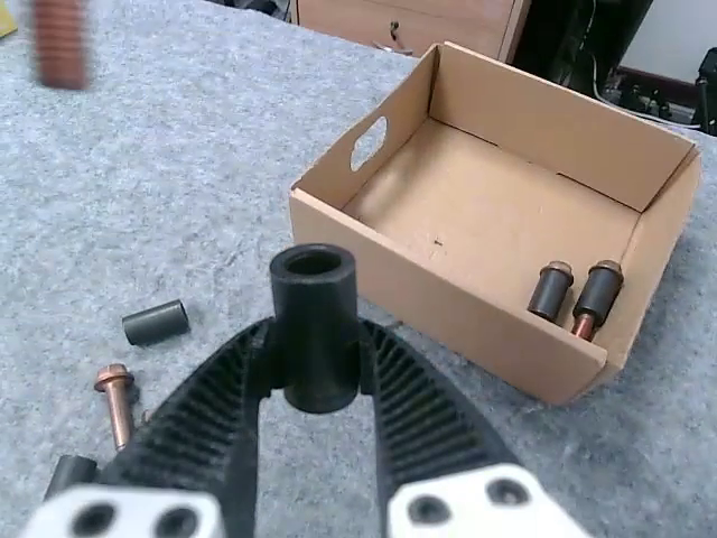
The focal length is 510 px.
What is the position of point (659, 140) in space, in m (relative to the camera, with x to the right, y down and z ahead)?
(0.199, -0.079, 0.330)

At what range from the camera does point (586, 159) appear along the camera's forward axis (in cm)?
36.9

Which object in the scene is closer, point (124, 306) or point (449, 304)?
point (449, 304)

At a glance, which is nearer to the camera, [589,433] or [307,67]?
[589,433]

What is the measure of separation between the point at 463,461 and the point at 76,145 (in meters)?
0.428

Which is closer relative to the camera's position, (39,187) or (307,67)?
(39,187)

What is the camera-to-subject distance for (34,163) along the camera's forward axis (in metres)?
0.403

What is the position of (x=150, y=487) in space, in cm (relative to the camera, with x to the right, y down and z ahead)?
(-3.2, 3.5, 8.1)

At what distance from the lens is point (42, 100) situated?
0.451m

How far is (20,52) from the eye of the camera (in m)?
0.496

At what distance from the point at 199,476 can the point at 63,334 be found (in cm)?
27.3

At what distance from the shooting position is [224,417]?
0.323 feet

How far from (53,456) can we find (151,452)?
0.763 ft

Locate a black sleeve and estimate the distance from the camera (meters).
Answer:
[315, 294], 0.117 meters

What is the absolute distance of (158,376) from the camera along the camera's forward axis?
29.9cm

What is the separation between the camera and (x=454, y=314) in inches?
10.77

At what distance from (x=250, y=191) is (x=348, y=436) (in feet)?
0.644

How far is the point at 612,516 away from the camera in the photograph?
0.258 m
